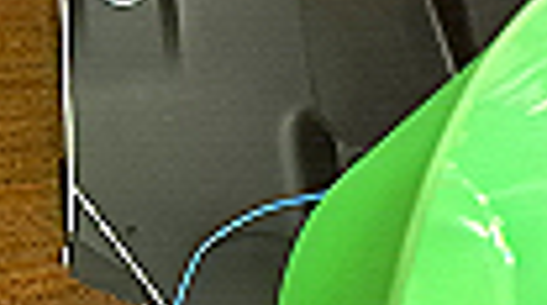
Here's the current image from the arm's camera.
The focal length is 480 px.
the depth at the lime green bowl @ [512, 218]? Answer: I'd estimate 7.6 in.
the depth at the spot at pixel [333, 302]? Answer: I'd estimate 5.0 in.
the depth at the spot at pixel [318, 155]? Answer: I'd estimate 17.2 in.
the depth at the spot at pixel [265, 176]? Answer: I'd estimate 16.6 in.
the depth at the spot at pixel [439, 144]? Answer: I'd estimate 4.7 in.
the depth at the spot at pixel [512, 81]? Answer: I'd estimate 6.7 in.
